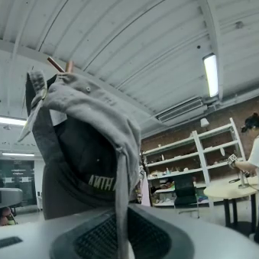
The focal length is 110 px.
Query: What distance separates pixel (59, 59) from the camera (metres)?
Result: 1.374 metres.
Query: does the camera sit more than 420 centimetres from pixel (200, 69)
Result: Nope.
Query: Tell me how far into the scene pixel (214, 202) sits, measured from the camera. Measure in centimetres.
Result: 206.6 centimetres.
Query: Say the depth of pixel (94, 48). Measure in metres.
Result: 1.400 metres.
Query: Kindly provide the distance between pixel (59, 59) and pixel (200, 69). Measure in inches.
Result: 96.8 inches.
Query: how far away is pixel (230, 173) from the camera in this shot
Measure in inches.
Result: 84.5 inches.
